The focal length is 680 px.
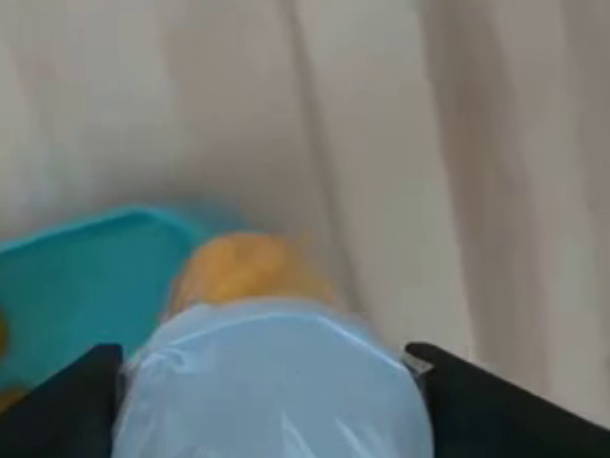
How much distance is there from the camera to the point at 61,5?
0.261 metres

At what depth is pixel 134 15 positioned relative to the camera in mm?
259

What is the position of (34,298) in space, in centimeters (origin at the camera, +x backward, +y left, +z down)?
(-29.4, 12.4, 3.2)

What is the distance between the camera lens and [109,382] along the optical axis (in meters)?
0.089

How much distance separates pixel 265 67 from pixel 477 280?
0.380 ft

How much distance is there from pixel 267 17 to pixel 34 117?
0.346 ft

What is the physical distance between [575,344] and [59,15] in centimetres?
24.0

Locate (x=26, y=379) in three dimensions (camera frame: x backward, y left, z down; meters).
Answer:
(-0.305, 0.134, 0.072)

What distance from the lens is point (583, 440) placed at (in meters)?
0.076

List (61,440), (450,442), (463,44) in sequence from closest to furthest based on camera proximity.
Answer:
(61,440) < (450,442) < (463,44)

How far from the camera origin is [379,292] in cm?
27.8

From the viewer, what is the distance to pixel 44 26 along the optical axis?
263mm

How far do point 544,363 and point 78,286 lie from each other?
19.7 centimetres

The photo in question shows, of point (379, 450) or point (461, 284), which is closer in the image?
point (379, 450)

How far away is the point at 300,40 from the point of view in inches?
10.10

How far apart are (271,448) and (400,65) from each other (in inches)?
7.50

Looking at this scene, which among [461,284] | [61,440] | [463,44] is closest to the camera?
[61,440]

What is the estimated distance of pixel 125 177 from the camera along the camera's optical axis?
27.6 cm

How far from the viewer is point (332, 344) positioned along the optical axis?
9.3 cm

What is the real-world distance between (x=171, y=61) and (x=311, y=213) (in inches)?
3.19

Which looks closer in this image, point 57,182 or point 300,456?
point 300,456

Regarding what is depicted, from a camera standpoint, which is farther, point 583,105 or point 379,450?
point 583,105

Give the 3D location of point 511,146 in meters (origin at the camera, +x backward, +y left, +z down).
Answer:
(-0.260, -0.073, -0.030)
